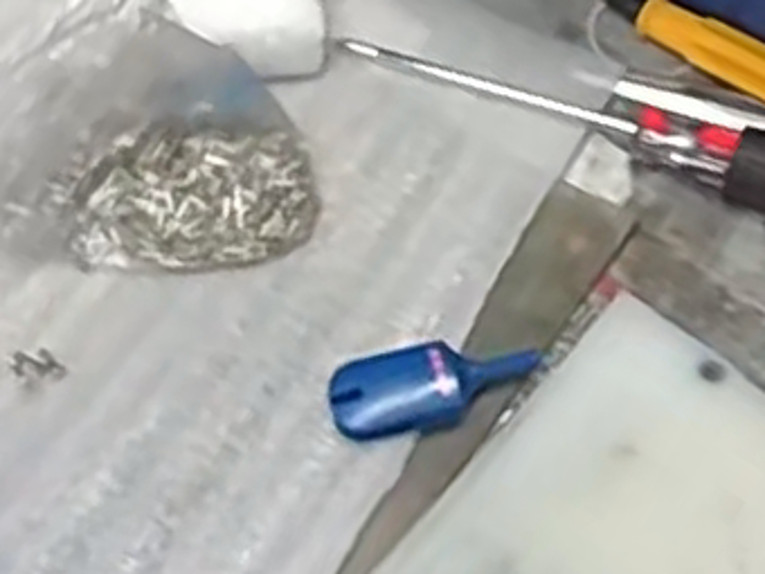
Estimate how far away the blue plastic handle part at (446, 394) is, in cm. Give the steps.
Endpoints: (327, 402), (542, 363)
Actual size: about 6.0 cm
Size in pixels = sqrt((542 - 327)^2 + (402 - 363)^2) = 219 px
Focal length: about 1350 px
Depth = focal length * actual size / size in pixels = 1350 * 6.0 / 219 = 37.0 cm
